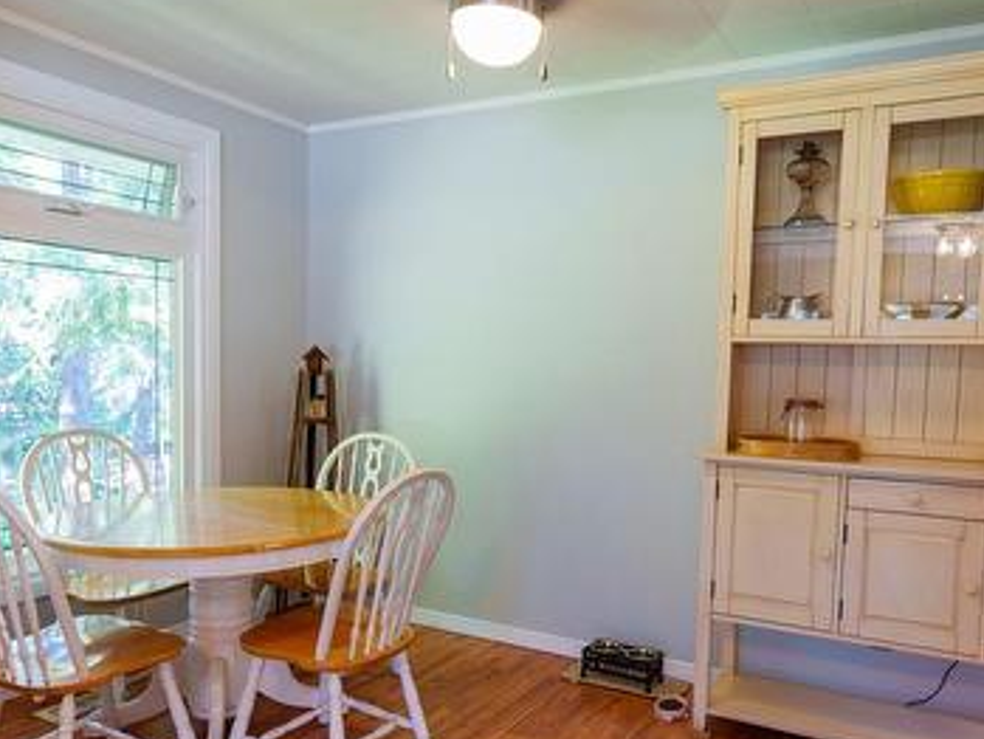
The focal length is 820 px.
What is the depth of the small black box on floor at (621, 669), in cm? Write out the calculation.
Endpoints: (579, 658), (665, 677)
True size ≈ 34.1 cm
Size in the image = √((665 − 579)² + (677 − 658)²) = 88 px
Distance = focal length × true size ÷ size in the image = 820 × 34.1 ÷ 88 = 317.8 cm
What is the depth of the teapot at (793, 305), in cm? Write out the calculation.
Endpoints: (770, 311), (823, 309)
True size ≈ 18.0 cm
Size in the image = √((823 − 770)² + (311 − 309)²) = 53 px
Distance = focal length × true size ÷ size in the image = 820 × 18.0 ÷ 53 = 278.5 cm
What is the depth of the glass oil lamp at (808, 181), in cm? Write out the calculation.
Endpoints: (808, 139), (806, 227)
True size ≈ 29.7 cm
Size in the image = √((808 − 806)² + (227 − 139)²) = 88 px
Distance = focal length × true size ÷ size in the image = 820 × 29.7 ÷ 88 = 276.8 cm
